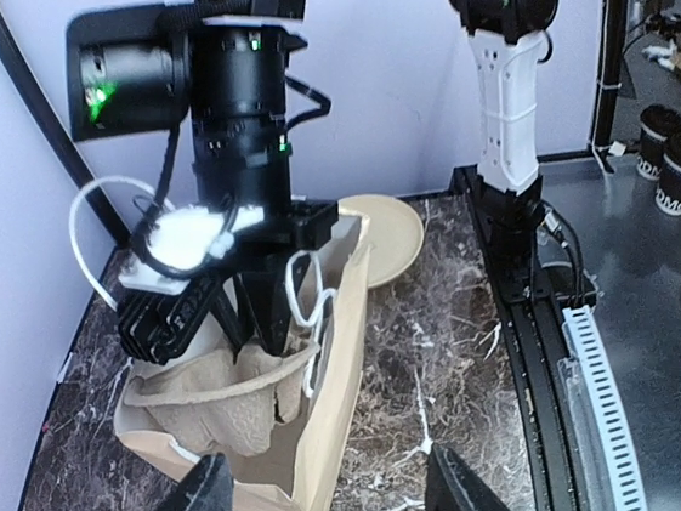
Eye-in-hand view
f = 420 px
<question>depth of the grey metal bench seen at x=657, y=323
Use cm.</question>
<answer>44.4</answer>
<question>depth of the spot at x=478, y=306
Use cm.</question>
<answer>53.8</answer>
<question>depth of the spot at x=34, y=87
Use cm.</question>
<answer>59.0</answer>
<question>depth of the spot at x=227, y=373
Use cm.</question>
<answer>27.0</answer>
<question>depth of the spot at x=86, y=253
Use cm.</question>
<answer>74.7</answer>
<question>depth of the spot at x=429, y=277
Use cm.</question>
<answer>59.1</answer>
